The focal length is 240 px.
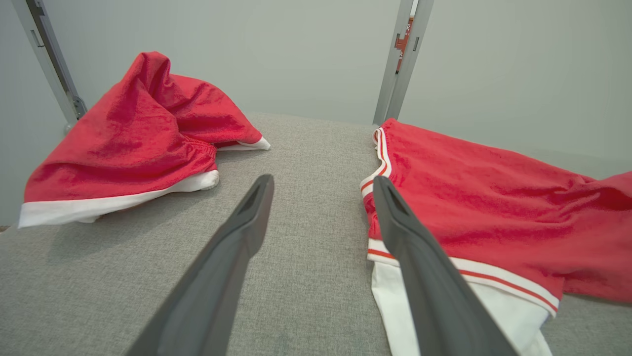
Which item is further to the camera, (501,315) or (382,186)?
(501,315)

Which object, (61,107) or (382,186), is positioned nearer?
(382,186)

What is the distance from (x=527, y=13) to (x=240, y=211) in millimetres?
856

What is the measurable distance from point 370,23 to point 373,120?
0.890 ft

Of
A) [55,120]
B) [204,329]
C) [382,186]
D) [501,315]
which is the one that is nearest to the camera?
[204,329]

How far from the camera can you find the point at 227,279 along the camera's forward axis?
0.217 feet

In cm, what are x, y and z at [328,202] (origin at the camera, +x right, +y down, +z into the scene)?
(1.3, 3.4, 25.8)

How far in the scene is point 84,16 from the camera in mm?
626

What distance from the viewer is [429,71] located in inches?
26.69

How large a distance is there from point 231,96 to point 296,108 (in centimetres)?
20.2

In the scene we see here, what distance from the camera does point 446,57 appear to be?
0.653 metres

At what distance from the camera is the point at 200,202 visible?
0.244 meters

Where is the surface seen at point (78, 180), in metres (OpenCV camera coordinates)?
(-0.185, 0.008, 0.180)

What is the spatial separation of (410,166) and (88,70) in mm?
968

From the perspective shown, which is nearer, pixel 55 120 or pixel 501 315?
pixel 501 315

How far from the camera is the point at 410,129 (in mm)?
371

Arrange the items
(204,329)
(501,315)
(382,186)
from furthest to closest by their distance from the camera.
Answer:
(501,315) > (382,186) > (204,329)

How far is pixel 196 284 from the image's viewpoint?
6.1cm

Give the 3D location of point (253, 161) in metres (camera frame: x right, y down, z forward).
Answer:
(-0.079, -0.011, 0.308)

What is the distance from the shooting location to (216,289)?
63 mm

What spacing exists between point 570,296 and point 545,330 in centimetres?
4.8

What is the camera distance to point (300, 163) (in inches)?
12.28

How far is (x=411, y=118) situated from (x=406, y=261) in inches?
29.93
